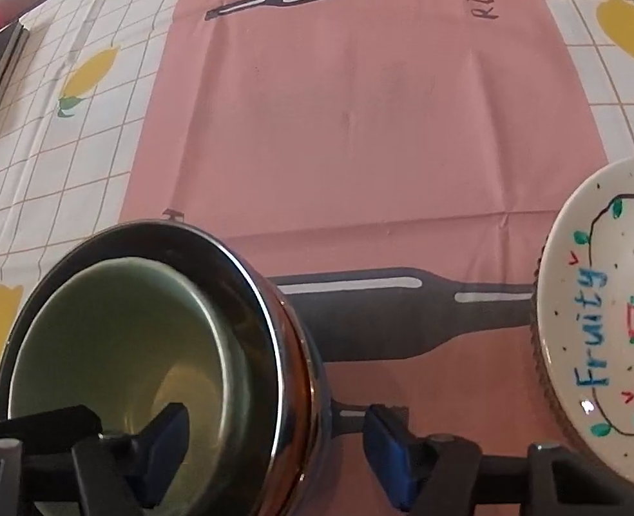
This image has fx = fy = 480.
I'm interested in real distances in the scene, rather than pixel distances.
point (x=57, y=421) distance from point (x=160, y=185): 8.0 in
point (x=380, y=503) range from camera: 7.5 in
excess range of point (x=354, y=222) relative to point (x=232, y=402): 5.2 in
